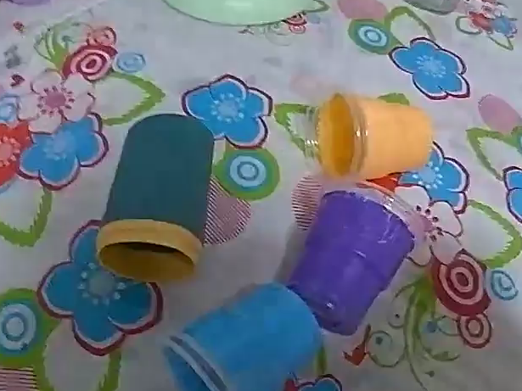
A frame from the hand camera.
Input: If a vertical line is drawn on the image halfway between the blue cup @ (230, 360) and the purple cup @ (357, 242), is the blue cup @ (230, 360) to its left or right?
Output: Left
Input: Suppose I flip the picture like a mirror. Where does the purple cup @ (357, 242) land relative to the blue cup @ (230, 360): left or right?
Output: Left
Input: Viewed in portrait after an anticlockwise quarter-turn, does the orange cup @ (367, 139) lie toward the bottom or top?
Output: Top
